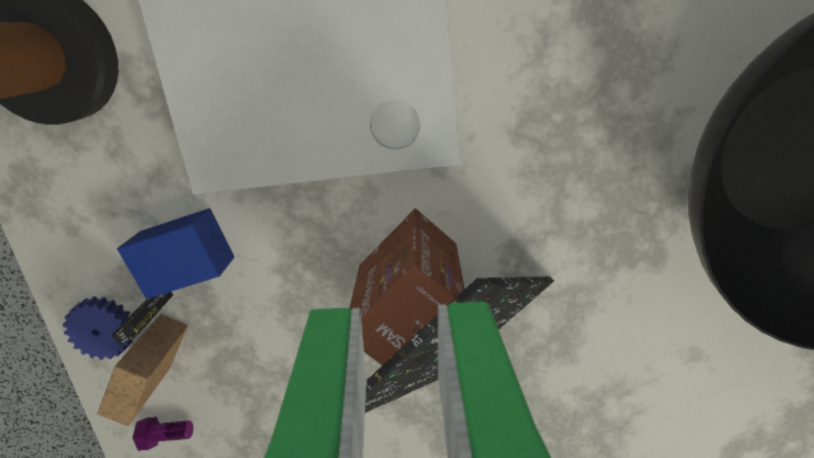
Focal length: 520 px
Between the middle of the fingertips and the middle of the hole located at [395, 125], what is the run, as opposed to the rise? approximately 12 mm
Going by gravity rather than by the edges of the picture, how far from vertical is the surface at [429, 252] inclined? approximately 0°
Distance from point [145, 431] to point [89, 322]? approximately 109 mm
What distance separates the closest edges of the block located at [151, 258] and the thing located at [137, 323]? approximately 7 mm
